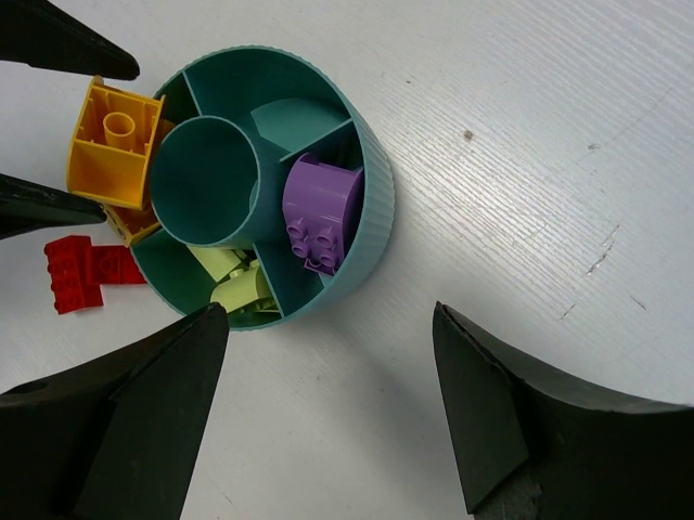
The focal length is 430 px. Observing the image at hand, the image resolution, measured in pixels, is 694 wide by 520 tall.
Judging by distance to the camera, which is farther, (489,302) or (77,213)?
(489,302)

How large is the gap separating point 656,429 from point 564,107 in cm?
26.3

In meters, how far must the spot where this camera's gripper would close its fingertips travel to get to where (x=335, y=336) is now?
0.160

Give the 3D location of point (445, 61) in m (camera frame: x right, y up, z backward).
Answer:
(0.065, 0.136, -0.280)

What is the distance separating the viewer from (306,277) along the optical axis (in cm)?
25.7

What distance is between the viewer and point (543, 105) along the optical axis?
0.859ft

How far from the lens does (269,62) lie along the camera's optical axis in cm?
22.8

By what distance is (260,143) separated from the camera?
0.198 meters

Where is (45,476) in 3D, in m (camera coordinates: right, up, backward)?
(-0.045, -0.031, -0.062)

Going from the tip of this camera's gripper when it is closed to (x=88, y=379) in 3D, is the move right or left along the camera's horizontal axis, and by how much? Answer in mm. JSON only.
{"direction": "left", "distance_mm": 44}

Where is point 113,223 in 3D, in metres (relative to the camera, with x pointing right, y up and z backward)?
(-0.126, 0.023, -0.228)

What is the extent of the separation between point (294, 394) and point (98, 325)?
19.5 centimetres

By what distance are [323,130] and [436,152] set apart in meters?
0.076

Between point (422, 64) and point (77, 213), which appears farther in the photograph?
point (422, 64)

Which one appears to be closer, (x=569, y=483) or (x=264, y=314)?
(x=569, y=483)

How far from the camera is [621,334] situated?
0.251m

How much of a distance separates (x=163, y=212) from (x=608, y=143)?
0.255 m

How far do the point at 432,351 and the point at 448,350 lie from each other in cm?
16.2

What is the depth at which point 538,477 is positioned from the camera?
69mm

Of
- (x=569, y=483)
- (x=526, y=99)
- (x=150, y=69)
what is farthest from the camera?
(x=150, y=69)

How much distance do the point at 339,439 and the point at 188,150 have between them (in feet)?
0.716

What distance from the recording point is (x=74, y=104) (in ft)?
1.240

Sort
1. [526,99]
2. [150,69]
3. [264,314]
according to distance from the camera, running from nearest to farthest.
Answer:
[264,314], [526,99], [150,69]

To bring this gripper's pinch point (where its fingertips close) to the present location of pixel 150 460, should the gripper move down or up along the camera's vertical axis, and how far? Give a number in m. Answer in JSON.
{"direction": "down", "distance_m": 0.026}

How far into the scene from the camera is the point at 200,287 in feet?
0.843

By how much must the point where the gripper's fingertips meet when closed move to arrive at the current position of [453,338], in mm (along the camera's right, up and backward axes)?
(37, -4, 27)

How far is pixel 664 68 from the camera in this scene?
243 mm
